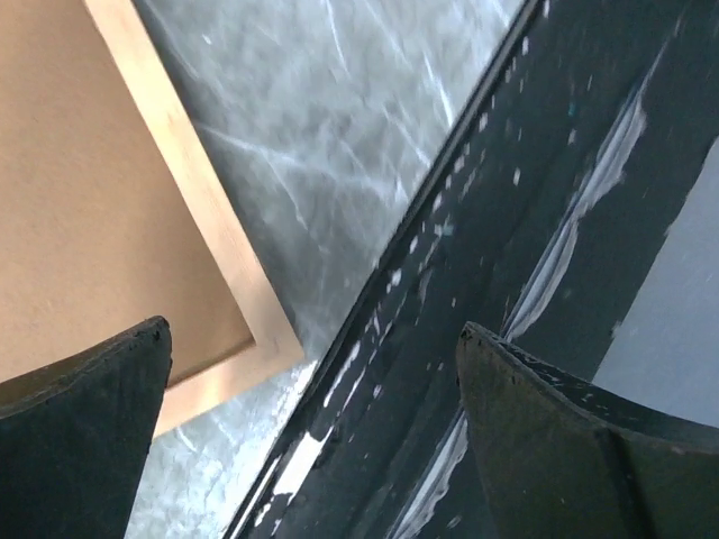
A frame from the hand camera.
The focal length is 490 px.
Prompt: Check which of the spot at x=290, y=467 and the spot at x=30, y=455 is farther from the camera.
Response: spot at x=290, y=467

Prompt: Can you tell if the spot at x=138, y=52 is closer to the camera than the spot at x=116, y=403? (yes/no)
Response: No.

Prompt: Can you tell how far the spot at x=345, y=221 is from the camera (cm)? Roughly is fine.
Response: 21

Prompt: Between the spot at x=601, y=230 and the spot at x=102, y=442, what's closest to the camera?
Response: spot at x=102, y=442

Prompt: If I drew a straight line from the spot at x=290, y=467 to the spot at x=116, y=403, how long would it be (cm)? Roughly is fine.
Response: 12

